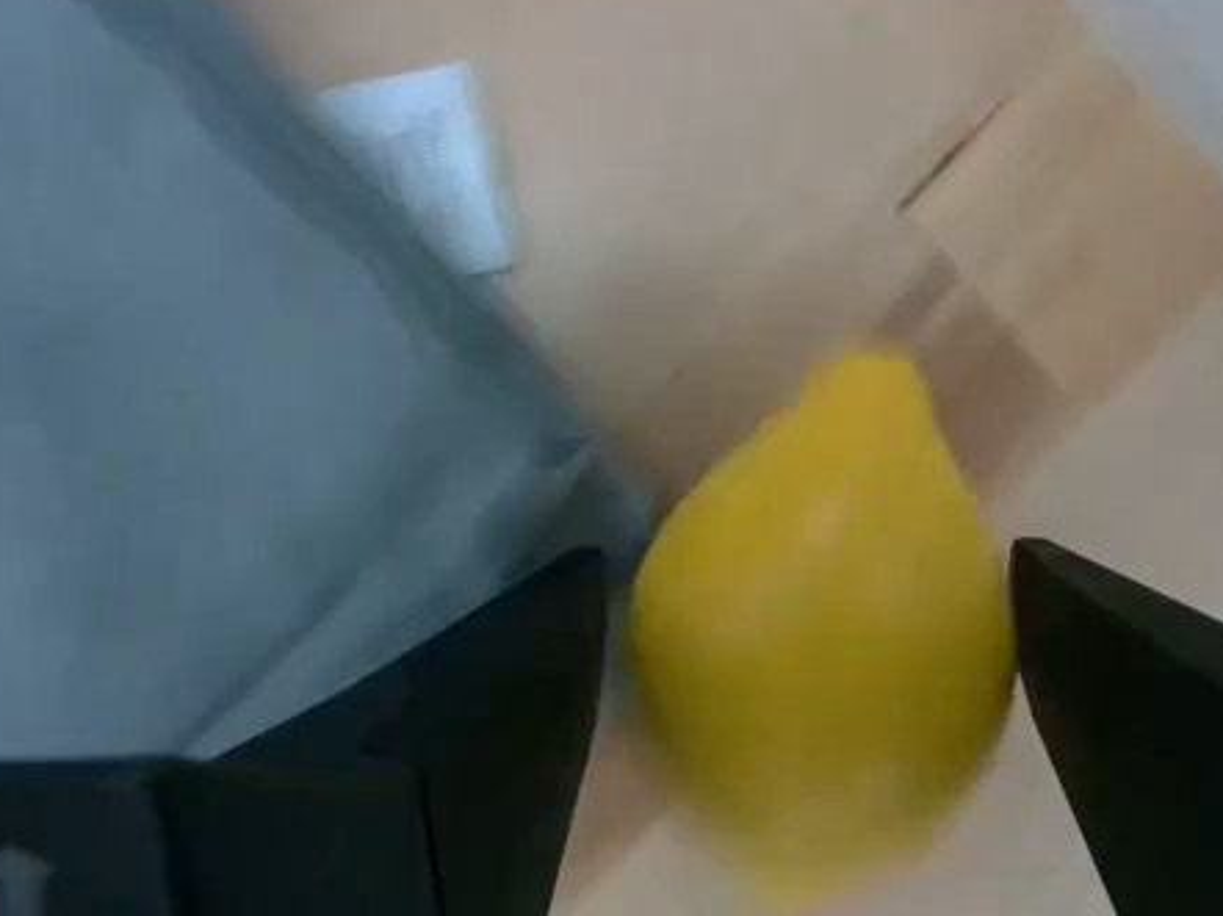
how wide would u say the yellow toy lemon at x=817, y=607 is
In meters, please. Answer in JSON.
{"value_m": 0.040}
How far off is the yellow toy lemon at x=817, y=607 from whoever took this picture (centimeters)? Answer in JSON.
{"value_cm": 8.6}
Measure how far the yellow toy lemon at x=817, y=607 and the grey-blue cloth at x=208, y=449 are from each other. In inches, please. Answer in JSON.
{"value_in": 2.8}
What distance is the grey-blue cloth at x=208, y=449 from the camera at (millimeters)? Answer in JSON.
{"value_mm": 101}
